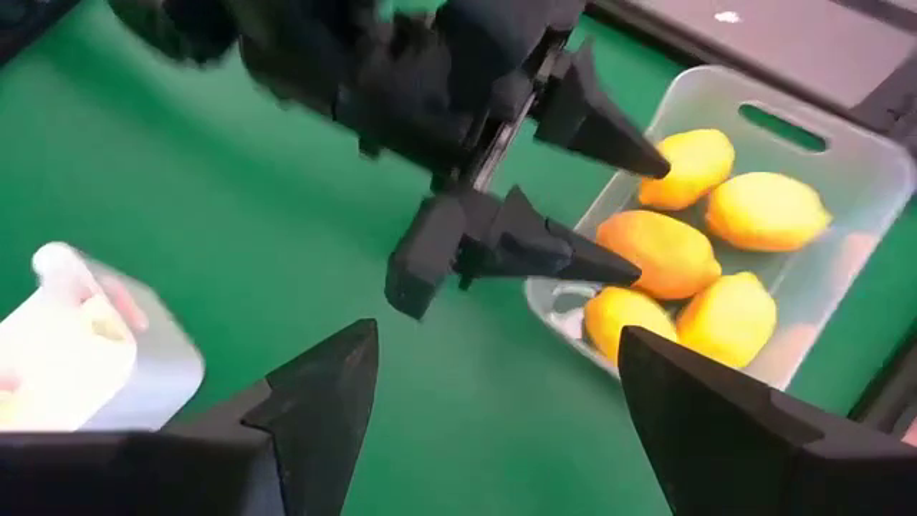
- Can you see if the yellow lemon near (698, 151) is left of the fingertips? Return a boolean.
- false
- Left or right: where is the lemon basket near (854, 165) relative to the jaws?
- right
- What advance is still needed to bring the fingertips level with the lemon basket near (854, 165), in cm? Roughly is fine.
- 18cm
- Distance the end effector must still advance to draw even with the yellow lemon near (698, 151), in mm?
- 212mm
